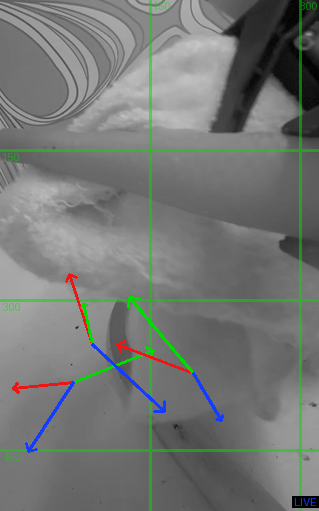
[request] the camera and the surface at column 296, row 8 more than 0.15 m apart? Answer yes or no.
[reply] no
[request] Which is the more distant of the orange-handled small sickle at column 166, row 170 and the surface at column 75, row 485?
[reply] the surface at column 75, row 485
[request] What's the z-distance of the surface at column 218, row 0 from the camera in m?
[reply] 0.135 m
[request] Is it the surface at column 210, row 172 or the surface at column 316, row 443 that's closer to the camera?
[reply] the surface at column 210, row 172
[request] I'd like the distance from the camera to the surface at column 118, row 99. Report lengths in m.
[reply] 0.113 m
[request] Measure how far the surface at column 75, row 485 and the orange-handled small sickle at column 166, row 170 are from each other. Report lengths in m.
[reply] 0.213 m
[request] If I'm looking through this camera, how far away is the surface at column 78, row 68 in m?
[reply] 0.635 m
